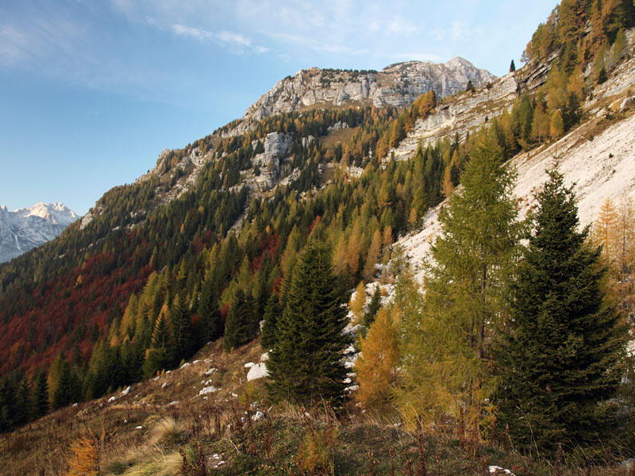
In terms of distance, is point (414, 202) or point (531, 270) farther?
point (414, 202)

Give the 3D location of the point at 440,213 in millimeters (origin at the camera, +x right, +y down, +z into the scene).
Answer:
(5160, -1049, 12192)

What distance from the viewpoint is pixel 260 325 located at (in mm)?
43065

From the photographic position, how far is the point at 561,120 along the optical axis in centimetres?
4964

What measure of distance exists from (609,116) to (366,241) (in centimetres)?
3711

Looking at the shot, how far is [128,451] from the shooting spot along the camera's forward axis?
221 inches

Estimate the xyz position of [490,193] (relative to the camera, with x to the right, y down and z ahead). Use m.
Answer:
(6.56, -1.70, 11.06)

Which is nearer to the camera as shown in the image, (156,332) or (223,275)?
(156,332)

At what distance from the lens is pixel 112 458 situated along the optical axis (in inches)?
209

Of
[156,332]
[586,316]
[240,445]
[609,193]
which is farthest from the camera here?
[156,332]

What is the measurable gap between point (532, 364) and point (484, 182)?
639cm

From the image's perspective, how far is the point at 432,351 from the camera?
11365 millimetres

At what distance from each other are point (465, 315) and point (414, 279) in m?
21.8

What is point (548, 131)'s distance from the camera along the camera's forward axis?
2068 inches

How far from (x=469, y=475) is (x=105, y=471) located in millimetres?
6153

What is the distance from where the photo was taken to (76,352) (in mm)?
64723

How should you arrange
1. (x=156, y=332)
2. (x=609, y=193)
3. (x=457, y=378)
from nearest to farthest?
1. (x=457, y=378)
2. (x=609, y=193)
3. (x=156, y=332)

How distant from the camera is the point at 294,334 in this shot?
1529cm

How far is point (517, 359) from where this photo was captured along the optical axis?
8836 millimetres

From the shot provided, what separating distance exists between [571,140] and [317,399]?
52.4 m

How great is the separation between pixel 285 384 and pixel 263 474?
11.5 m

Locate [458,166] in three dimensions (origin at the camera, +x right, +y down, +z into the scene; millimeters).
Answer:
(31203, -15962, 64273)

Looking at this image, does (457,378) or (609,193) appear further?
(609,193)
